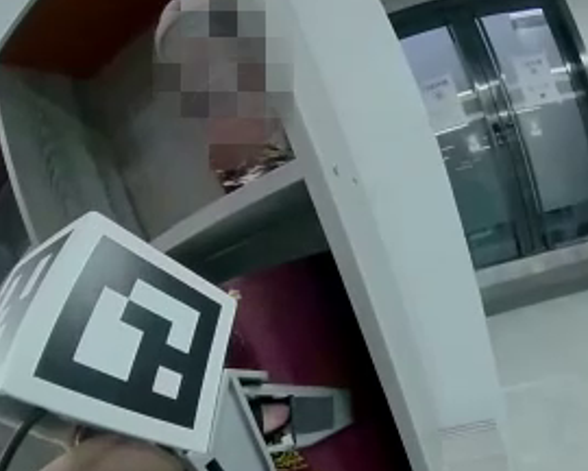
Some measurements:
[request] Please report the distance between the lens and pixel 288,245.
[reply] 0.33 meters
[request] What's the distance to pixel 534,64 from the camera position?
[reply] 2.25 meters
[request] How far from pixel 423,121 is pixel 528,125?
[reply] 2.72 meters
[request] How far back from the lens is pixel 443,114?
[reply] 2.53 meters
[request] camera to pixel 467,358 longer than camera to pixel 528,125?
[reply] no
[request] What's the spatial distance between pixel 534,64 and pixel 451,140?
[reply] 0.95 meters
